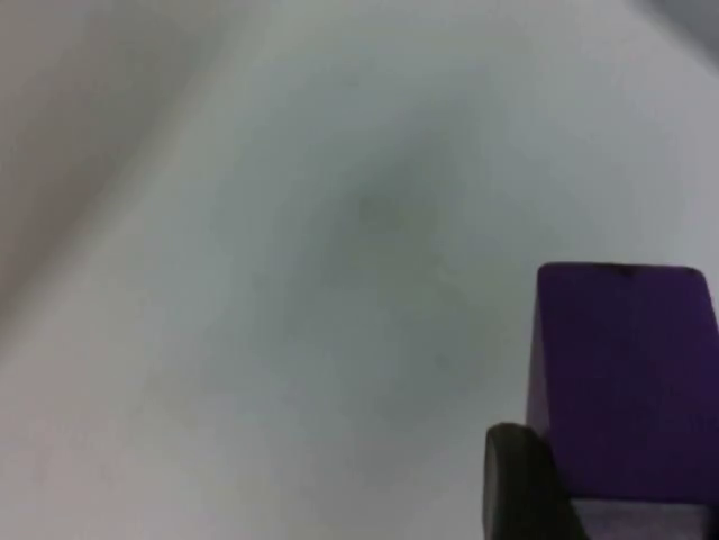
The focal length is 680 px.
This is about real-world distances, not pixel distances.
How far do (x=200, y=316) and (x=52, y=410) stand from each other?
2.74 inches

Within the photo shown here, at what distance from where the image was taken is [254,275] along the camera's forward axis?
1.013ft

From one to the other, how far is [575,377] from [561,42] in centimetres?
29.7

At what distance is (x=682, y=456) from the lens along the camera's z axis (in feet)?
0.33

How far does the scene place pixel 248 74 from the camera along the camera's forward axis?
324mm

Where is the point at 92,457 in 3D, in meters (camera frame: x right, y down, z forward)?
(-0.109, 0.069, 0.283)

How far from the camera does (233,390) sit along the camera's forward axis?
0.30m

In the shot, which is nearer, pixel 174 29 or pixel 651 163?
pixel 174 29

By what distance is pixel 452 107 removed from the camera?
1.122ft

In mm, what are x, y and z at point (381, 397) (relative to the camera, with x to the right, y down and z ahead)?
(11, 49, 311)

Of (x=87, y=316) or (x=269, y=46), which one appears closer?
(x=87, y=316)

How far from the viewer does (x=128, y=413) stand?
0.29m

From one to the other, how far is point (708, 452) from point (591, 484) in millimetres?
19

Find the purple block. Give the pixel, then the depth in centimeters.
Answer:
(617, 384), 10.8 centimeters

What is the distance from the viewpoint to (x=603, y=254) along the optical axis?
34.6cm

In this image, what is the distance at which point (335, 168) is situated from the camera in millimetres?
325

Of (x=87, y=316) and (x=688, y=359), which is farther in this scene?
(x=87, y=316)
